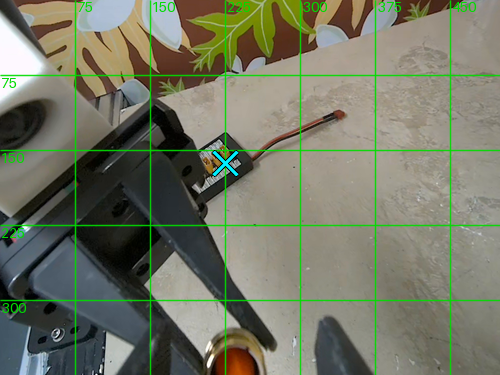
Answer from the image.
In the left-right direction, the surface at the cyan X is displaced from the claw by 0.023 m to the left.
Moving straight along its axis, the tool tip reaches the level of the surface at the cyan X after 0.336 m.
